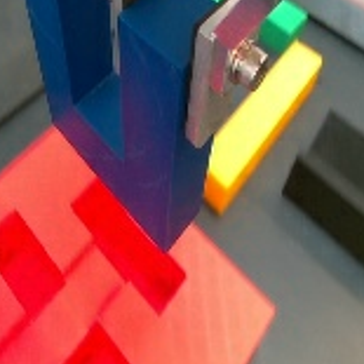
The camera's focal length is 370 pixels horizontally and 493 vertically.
In this picture, how far from the camera is the point at <202, 24> (mm)? Roughly is fine. Reply in plain English.
=> Approximately 118 millimeters.
How far apart are the red board at <207, 329> and the point at <90, 329> in real space, point to point (mm)? Roughly is fine. Reply in plain English.
=> It's about 89 millimeters.
How far is the point at <127, 250> from me, looking through this camera (mm)? Roughly is fine. Reply in plain English.
=> Its depth is about 333 millimeters.
Which object lies further away from the lens, the red board at <207, 329> or the point at <186, 97>? Reply in plain English.
=> The red board at <207, 329> is the farther one.
Who is nearer to the camera, the point at <90, 329> or the point at <215, 163>? Reply in plain English.
=> The point at <90, 329> is the nearer one.
How far does the point at <207, 329> lie from the point of view of this shot (mm)? Roughly is fine. Reply in plain English.
=> That's 277 millimeters.
